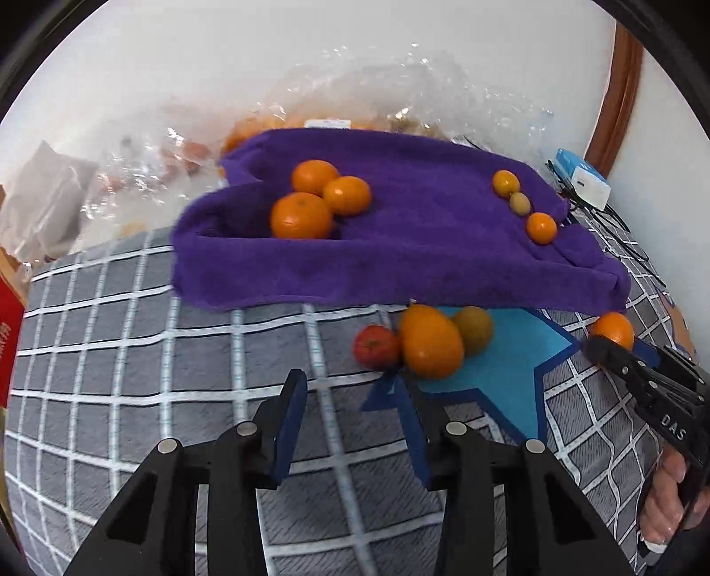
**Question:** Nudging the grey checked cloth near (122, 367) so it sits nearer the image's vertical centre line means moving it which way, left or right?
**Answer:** right

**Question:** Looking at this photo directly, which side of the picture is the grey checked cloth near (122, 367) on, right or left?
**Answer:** left

